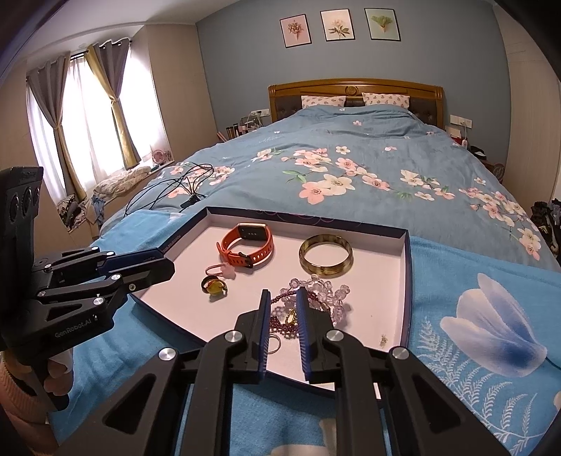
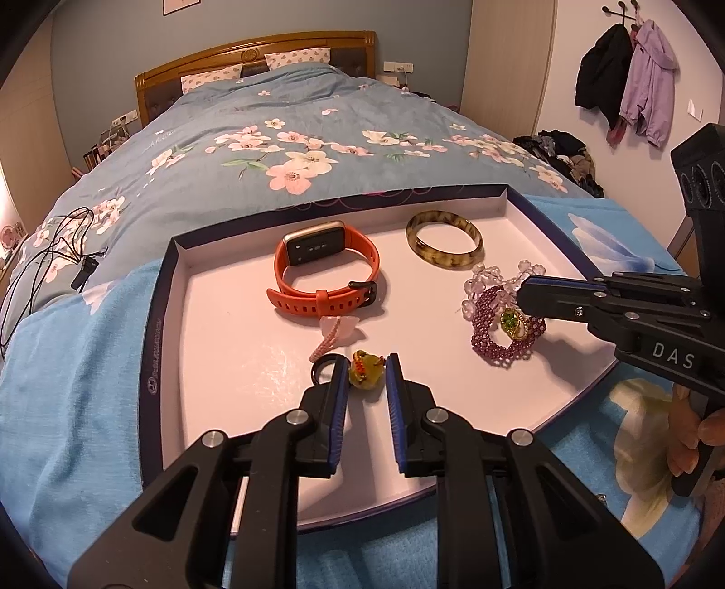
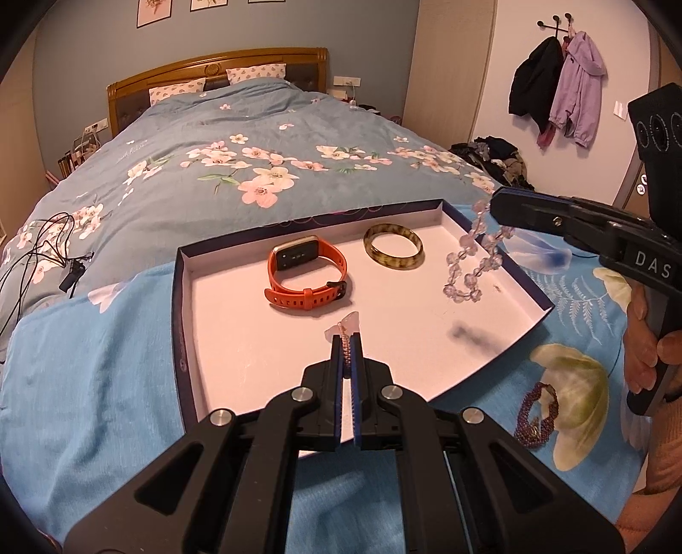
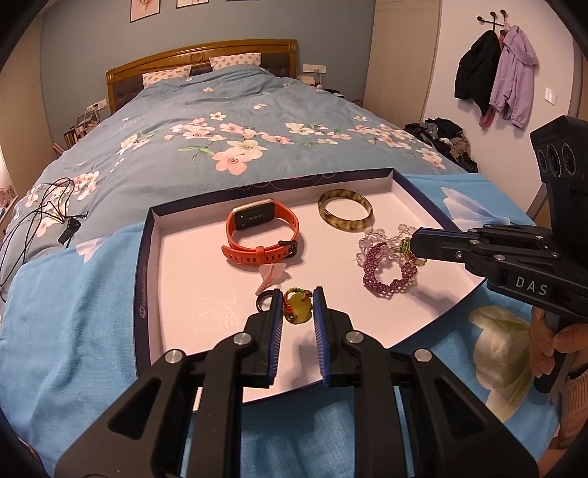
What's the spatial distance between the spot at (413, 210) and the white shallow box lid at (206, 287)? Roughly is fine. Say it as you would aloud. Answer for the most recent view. twenty-five centimetres
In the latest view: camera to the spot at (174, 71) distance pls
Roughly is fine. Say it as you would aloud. one hundred twenty-seven centimetres
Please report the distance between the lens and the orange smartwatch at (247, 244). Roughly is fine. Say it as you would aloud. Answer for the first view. twenty-nine centimetres
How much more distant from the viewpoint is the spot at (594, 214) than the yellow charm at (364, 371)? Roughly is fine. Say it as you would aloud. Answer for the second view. sixteen centimetres
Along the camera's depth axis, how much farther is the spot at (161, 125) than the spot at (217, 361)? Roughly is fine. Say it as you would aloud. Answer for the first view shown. one hundred eighty-four centimetres
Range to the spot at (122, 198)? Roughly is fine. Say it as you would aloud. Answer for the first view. one hundred sixty-nine centimetres
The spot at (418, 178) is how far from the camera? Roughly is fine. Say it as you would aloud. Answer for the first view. sixty-two centimetres
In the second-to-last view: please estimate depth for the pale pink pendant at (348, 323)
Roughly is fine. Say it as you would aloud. fourteen centimetres
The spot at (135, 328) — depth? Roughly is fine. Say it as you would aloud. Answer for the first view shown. twenty centimetres
